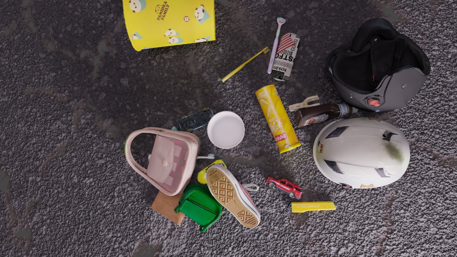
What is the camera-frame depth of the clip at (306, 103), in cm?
103.5
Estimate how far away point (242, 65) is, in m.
1.081
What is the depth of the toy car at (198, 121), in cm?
108.1
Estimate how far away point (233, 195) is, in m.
0.981
